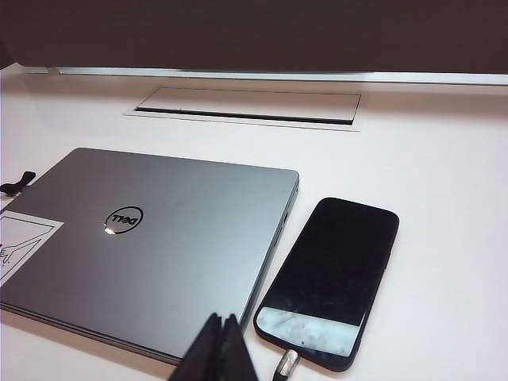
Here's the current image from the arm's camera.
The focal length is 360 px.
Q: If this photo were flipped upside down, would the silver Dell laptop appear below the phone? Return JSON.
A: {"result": "yes"}
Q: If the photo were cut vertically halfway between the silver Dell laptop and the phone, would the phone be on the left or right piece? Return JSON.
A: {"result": "right"}
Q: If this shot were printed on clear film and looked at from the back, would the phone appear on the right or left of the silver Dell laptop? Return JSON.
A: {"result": "left"}
